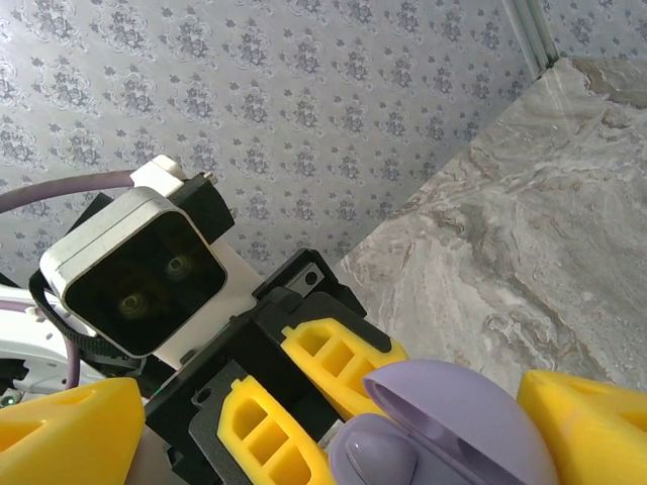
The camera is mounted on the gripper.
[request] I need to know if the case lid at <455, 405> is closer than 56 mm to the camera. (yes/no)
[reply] No.
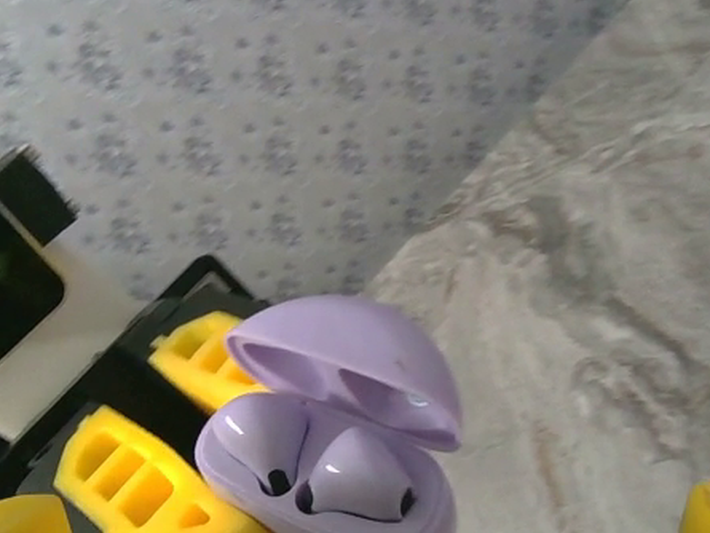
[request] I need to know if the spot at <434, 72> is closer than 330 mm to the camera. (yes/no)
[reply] No.
